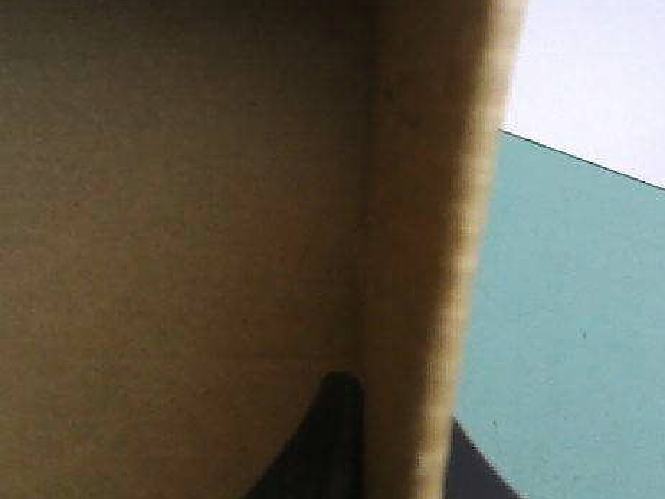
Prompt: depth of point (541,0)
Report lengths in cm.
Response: 57 centimetres

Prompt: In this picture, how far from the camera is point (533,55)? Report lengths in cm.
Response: 54 centimetres

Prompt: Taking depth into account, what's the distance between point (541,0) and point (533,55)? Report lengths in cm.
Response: 6 centimetres

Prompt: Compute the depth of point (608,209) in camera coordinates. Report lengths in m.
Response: 0.49 metres

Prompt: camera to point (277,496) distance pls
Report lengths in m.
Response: 0.08 metres

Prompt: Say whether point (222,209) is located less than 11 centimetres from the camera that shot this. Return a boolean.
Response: false

